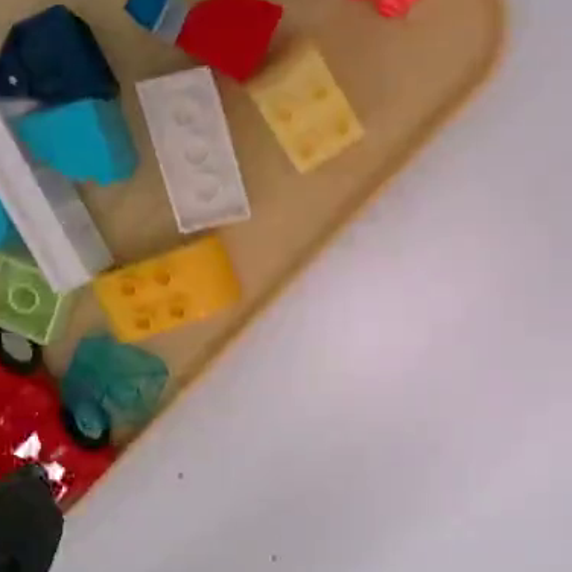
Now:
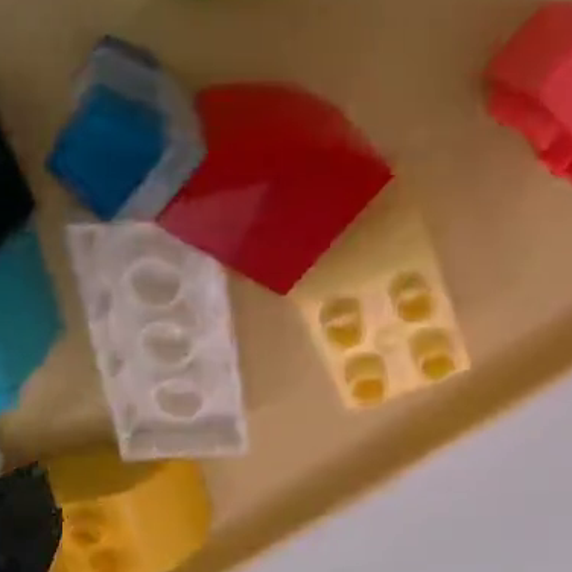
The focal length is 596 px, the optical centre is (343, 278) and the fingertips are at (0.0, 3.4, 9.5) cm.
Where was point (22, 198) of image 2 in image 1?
[113, 80]
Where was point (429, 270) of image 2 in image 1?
[323, 71]
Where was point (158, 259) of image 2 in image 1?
[185, 99]
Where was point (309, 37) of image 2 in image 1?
out of view
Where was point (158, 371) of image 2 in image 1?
[193, 173]
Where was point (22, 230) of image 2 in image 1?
[114, 99]
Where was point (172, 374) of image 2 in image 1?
[201, 174]
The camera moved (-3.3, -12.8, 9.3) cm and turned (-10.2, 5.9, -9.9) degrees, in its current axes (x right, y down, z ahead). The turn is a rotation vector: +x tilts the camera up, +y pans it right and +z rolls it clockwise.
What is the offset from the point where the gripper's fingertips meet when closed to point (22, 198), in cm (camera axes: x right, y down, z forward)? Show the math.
In image 1: (113, 80)
Lens distortion: small
Without the rotation = (113, 80) rotated by (10.2, -5.9, 9.9) degrees = (68, -108)
Parallax in y = -108 - 198 = -306 px
Pixels from centre = -108 - 278 = -386 px
Depth = (focal length * move down - pixels from centre * move ahead) / parallax = (596 * (-12.8) - (-386) * 9.3) / (-306) = (-7628.8 - (-3589.8)) / (-306) = -4039 / (-306) = 13.2 cm
Right of the camera = (x - centre x) * depth / focal length = (22 - 343) * 13.2 / 596 = -7.1 cm
Down from the camera = (y - centre y) * depth / focal length = (198 - 278) * 13.2 / 596 = -1.8 cm
From the fingertips = (right, down, depth) - fingertips = (-7.1, -1.8, 13.2) - (0.0, 3.4, 9.5) = (-7.1, -5.2, 3.7) cm
Would the fingertips close on that exact spot? no
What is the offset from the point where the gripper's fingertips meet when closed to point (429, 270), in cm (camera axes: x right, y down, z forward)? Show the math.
In image 1: (323, 71)
Lens distortion: small
Without the rotation = (323, 71) rotated by (10.2, -5.9, 9.9) degrees = (306, -64)
Parallax in y = -64 - 270 = -334 px
Pixels from centre = -64 - 278 = -342 px
Depth = (focal length * move down - pixels from centre * move ahead) / parallax = (596 * (-12.8) - (-342) * 9.3) / (-334) = (-7628.8 - (-3180.6)) / (-334) = -4448.2 / (-334) = 13.3 cm
Right of the camera = (x - centre x) * depth / focal length = (429 - 343) * 13.3 / 596 = 1.9 cm
Down from the camera = (y - centre y) * depth / focal length = (270 - 278) * 13.3 / 596 = -0.2 cm
From the fingertips = (right, down, depth) - fingertips = (1.9, -0.2, 13.3) - (0.0, 3.4, 9.5) = (1.9, -3.6, 3.8) cm
Would the fingertips close on that exact spot? no
